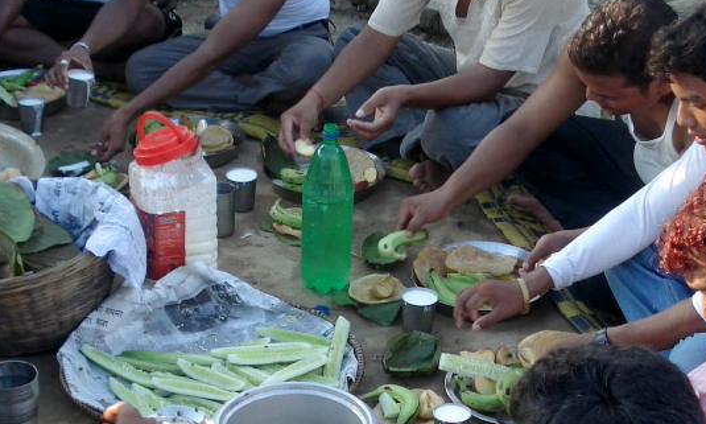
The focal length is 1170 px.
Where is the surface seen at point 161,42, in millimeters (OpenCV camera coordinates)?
(-942, -832, 5786)

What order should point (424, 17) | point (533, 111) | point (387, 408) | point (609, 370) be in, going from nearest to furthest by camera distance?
point (609, 370)
point (387, 408)
point (533, 111)
point (424, 17)

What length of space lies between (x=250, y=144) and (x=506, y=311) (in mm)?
2056

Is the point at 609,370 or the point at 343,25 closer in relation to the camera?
the point at 609,370

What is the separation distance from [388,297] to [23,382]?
1361mm

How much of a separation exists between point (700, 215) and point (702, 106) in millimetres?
728

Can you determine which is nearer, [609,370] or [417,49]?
[609,370]

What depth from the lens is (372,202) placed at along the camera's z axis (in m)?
5.03

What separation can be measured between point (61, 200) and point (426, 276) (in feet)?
4.37

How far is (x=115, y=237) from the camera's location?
12.3 ft

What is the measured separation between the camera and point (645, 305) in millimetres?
3887

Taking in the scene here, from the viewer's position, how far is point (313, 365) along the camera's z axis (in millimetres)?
3705

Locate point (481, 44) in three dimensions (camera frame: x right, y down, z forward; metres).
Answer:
(0.53, -0.69, 4.84)

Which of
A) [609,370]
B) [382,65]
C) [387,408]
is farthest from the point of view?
[382,65]

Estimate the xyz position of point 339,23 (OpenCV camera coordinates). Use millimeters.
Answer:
(-80, -1148, 7130)

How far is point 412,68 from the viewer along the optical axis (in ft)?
17.7

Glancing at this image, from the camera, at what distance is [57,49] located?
6.08m

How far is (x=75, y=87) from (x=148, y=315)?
182 centimetres

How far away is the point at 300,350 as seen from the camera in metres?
3.79

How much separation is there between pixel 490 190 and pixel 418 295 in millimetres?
1124

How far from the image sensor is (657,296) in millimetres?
3841

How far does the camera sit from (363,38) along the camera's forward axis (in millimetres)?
5057
